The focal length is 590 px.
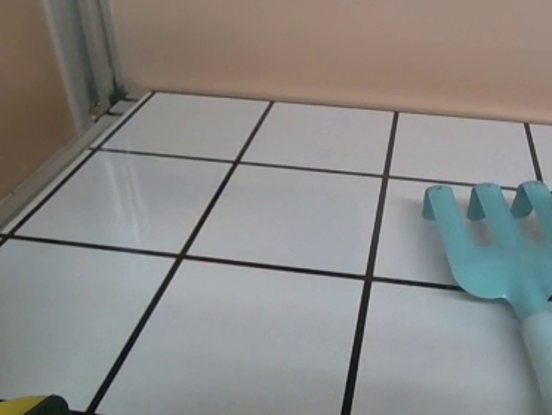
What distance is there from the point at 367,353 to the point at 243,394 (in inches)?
2.21

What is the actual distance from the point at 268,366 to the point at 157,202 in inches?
5.73

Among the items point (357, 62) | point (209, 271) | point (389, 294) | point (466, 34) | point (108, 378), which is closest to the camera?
point (108, 378)

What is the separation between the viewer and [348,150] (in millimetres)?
403

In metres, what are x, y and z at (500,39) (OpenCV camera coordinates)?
(0.175, -0.131, 0.439)

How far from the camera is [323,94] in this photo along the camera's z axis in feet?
1.65

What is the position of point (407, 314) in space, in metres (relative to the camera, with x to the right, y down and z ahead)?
(0.062, 0.051, 0.270)

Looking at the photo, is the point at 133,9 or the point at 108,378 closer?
the point at 108,378

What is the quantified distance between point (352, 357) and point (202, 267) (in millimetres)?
96

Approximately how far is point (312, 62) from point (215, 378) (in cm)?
31.6

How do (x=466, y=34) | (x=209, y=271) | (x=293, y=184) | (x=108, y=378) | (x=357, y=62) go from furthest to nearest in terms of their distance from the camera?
(x=357, y=62) → (x=466, y=34) → (x=293, y=184) → (x=209, y=271) → (x=108, y=378)

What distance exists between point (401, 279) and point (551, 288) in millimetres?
73

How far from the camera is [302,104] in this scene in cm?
46.7

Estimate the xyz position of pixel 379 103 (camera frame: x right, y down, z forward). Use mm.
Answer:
(89, -89, 495)

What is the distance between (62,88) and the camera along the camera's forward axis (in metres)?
0.51

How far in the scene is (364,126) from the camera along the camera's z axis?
1.416 ft

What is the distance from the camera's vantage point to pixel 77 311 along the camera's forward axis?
285mm

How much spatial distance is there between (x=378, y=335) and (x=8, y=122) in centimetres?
32.2

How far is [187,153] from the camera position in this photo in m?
0.41

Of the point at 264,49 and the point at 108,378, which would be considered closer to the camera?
the point at 108,378

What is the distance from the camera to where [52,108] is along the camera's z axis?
19.28 inches

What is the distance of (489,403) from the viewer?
0.743 ft
